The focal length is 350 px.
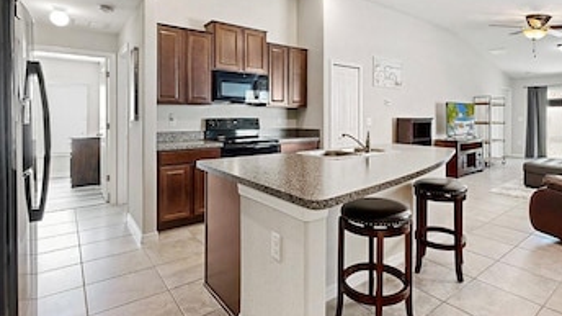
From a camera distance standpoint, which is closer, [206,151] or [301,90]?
[206,151]

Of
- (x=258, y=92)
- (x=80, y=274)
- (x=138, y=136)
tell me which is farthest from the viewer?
(x=258, y=92)

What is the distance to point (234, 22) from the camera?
15.0 ft

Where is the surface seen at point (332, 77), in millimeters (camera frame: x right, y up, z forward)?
(806, 1201, 4942)

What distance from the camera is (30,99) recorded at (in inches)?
76.3

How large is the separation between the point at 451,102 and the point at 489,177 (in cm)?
171

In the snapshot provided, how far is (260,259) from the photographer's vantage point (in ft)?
6.23

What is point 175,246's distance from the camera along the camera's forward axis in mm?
3595

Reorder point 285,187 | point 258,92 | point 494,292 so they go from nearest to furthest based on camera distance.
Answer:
point 285,187 → point 494,292 → point 258,92

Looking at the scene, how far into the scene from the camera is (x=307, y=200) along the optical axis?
1.36 metres

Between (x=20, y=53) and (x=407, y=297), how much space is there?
7.43 feet

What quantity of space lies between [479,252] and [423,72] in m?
4.30

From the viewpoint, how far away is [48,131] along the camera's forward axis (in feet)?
7.46

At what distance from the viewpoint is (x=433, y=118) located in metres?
6.74

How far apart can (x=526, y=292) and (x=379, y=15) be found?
178 inches

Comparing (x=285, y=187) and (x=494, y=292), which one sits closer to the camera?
(x=285, y=187)

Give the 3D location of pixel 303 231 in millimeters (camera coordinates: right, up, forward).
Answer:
(115, -298, 1523)

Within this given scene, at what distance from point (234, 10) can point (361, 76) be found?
2.15m

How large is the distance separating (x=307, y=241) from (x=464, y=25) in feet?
20.7

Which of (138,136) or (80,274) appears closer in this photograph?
(80,274)

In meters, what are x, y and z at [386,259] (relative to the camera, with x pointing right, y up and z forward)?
(0.88, -0.79, 2.81)

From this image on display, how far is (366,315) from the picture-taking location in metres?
2.25

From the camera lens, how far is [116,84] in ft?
16.1
